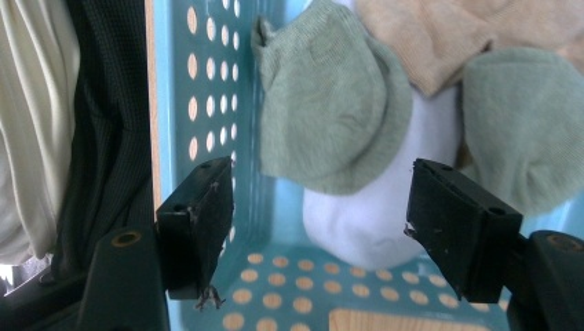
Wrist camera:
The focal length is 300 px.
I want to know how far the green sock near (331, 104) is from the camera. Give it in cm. 14.8 centimetres
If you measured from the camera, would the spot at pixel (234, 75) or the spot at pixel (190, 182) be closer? the spot at pixel (190, 182)
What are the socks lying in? They are lying in a light blue plastic basket with holes in it.
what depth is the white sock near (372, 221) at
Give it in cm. 16.2 centimetres
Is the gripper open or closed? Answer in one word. Open
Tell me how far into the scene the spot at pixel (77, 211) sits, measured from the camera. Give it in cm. 23.6 centimetres
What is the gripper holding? The gripper isn't holding anything.
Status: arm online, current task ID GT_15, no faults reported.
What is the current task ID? The current task ID is GT_15.
